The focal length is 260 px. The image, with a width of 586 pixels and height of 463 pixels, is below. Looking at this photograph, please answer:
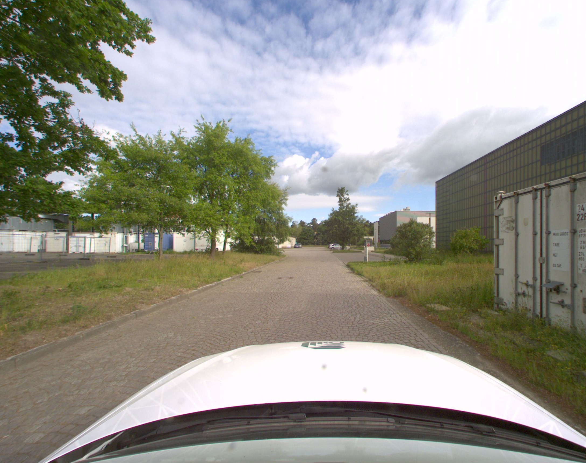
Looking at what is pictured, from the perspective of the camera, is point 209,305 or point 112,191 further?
point 112,191

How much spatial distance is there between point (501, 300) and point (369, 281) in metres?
5.50

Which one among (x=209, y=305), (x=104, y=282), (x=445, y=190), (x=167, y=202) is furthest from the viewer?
(x=445, y=190)

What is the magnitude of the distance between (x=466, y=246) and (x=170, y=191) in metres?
18.0

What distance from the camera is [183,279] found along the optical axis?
9.43 m

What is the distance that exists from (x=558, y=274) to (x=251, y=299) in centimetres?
678

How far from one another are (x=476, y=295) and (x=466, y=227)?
36.4 feet

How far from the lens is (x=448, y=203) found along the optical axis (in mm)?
32497

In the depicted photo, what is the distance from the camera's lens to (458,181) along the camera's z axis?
30.0 metres

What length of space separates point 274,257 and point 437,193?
25935 mm

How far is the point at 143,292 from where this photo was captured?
7469 mm

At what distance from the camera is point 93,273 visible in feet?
34.8

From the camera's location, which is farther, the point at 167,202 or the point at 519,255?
the point at 167,202

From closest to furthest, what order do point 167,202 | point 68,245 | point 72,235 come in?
point 167,202 < point 68,245 < point 72,235

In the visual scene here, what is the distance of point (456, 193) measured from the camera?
30.4 meters

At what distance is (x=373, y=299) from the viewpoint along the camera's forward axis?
6927 mm

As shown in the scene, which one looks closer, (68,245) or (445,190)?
(445,190)

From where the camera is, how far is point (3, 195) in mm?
6156

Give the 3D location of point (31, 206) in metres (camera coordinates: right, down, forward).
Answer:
(-6.03, -0.56, 6.76)

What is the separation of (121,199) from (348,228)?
144ft

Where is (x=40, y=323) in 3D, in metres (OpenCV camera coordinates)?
(-4.16, 1.53, 4.74)

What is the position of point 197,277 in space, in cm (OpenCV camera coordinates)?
(-382, 185, 1103)

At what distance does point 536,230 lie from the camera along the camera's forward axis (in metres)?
4.29
